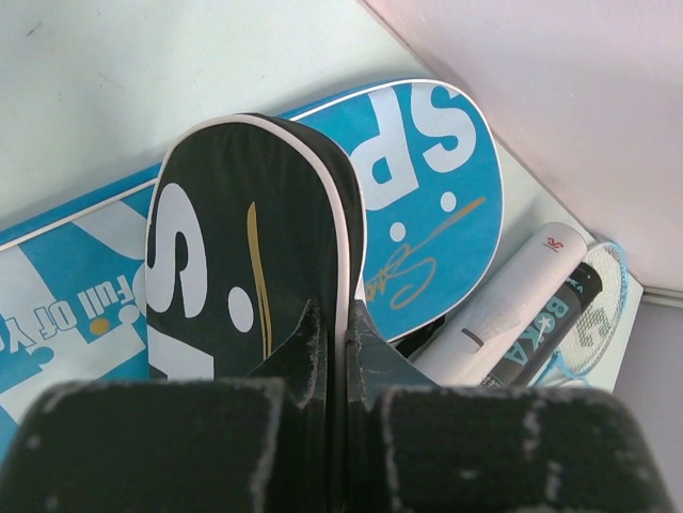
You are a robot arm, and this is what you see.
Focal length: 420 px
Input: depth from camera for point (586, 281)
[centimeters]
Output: Approx. 53.4 cm
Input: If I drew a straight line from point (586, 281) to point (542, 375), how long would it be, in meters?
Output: Approx. 0.156 m
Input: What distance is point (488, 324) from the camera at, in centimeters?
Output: Approx. 44.2 cm
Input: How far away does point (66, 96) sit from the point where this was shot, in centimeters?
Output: Approx. 25.6 cm
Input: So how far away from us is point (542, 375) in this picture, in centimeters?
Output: Approx. 59.9 cm
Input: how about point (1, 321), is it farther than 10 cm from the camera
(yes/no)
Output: Yes
